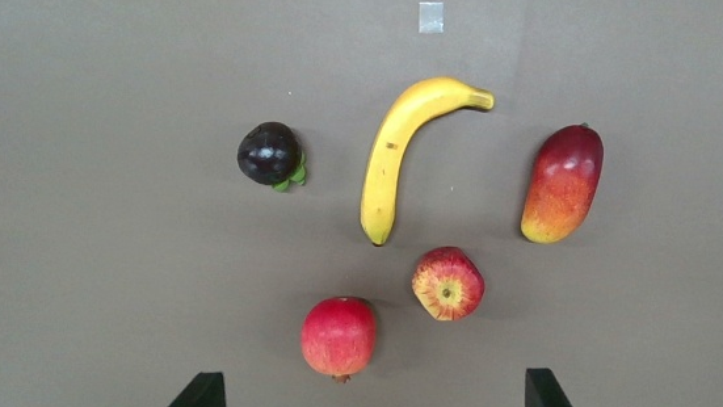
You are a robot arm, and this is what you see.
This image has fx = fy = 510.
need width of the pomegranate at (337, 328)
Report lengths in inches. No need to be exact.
3 in.
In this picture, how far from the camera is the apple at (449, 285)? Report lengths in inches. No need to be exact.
19 in.
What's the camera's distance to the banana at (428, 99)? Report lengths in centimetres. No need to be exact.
48 cm.
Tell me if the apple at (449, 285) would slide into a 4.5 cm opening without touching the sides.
No.
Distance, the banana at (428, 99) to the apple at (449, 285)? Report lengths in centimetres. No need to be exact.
18 cm.
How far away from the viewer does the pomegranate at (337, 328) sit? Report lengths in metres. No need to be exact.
0.49 m.
